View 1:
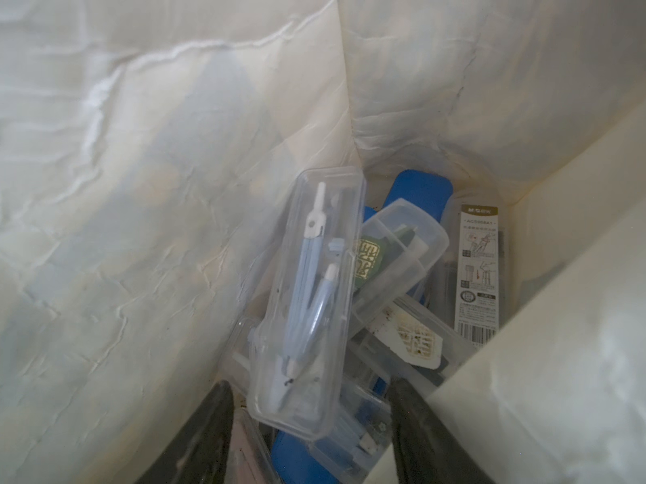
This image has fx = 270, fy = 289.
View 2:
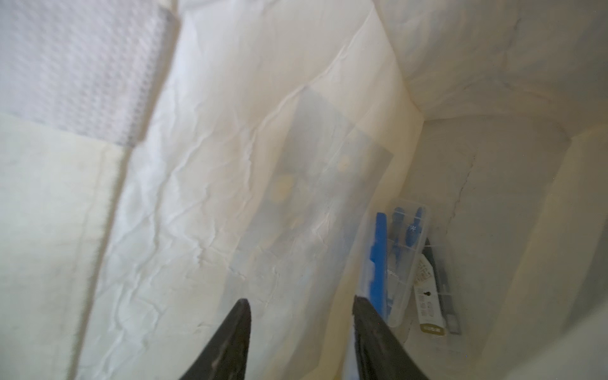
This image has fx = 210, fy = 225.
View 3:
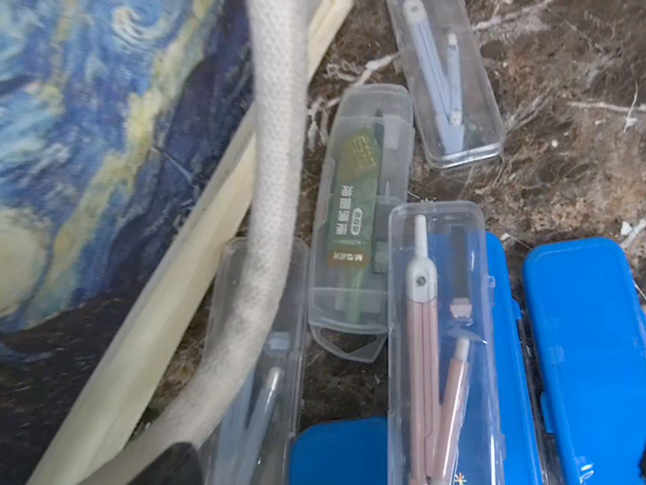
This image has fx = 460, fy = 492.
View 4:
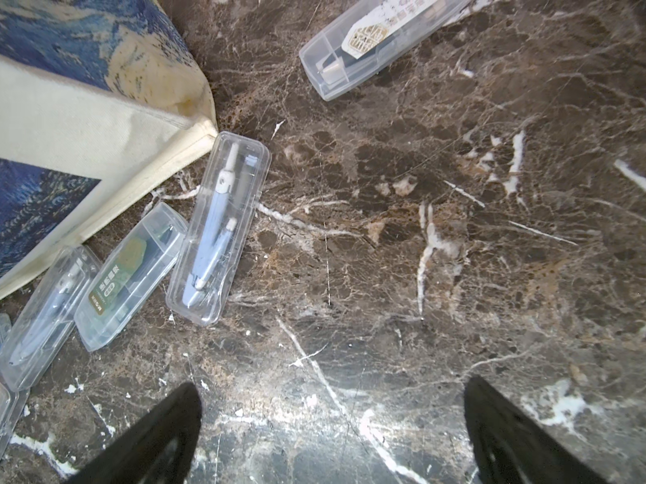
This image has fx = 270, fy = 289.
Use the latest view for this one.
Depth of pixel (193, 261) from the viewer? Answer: 21.6 centimetres.
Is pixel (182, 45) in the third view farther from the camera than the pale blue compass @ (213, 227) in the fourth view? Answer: No.
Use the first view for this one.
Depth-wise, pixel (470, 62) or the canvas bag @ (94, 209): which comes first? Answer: The canvas bag @ (94, 209).
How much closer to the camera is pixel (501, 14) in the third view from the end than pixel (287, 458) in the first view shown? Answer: 7.3 centimetres.
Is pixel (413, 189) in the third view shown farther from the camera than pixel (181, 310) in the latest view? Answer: Yes.
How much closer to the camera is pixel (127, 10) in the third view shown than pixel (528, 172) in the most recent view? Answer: 2.8 centimetres.
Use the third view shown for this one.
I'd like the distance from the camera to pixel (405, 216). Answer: 21.8 centimetres.
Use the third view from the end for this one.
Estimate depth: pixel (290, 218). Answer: 12.8 centimetres.
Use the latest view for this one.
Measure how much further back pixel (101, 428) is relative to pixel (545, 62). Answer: 8.0 centimetres.
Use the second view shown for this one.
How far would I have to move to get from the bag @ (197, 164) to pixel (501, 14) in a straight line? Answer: 17.1 centimetres.
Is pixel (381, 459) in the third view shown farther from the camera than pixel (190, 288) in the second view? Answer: Yes.
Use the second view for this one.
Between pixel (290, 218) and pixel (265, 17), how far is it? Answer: 9.0 centimetres.
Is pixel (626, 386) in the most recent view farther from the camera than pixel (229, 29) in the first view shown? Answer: Yes.
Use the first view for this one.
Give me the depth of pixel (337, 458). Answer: 16.6 centimetres.
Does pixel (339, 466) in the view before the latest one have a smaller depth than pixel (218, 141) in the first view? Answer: No.
